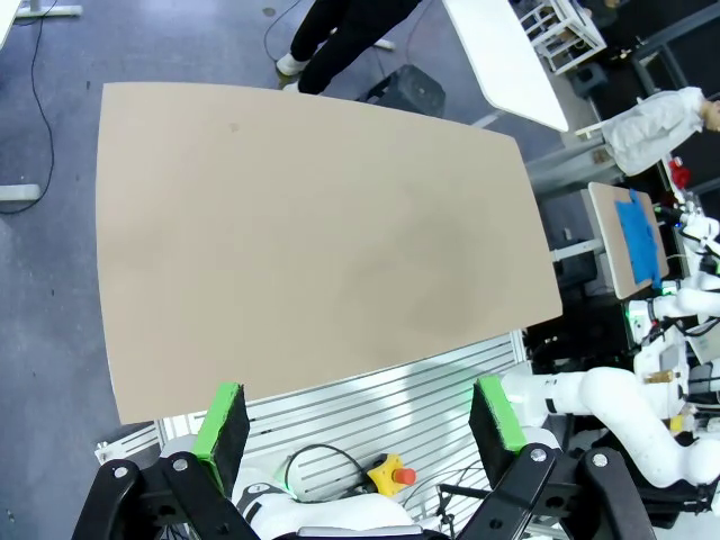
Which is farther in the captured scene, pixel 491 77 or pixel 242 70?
pixel 242 70

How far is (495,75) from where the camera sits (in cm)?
130.1

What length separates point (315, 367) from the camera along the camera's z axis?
0.70 meters

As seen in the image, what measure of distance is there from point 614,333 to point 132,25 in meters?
2.87

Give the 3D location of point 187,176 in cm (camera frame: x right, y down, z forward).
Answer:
(-29.5, -17.6, 65.1)

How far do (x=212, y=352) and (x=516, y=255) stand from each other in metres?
0.84

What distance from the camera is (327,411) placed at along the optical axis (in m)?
0.84

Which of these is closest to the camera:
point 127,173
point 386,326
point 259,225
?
point 127,173

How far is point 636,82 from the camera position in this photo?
143.19 inches

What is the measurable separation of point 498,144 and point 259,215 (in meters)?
0.83

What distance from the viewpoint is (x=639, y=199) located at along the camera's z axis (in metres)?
2.17

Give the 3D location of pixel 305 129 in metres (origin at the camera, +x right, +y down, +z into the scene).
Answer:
(-0.108, -0.305, 0.802)

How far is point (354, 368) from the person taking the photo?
74.1cm

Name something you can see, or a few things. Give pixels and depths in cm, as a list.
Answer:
- red stop button [404, 476]: 79.1 cm
- tan table [316, 236]: 76.1 cm

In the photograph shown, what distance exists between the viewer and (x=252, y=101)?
0.75m

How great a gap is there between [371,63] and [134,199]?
2.10m

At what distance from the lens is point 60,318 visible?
1.16 meters

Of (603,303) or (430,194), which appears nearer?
(430,194)
